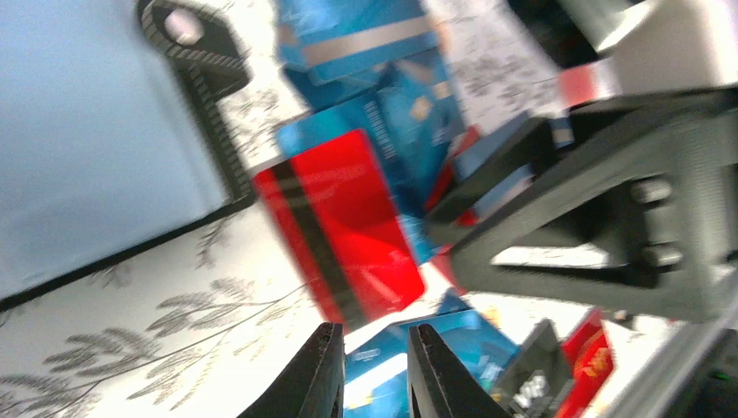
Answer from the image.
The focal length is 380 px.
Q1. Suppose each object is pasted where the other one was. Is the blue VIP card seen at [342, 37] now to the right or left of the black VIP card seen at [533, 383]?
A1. Right.

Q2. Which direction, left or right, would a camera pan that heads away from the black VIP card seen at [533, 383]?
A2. Left.

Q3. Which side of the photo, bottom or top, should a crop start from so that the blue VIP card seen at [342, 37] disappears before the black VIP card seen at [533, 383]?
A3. Top.

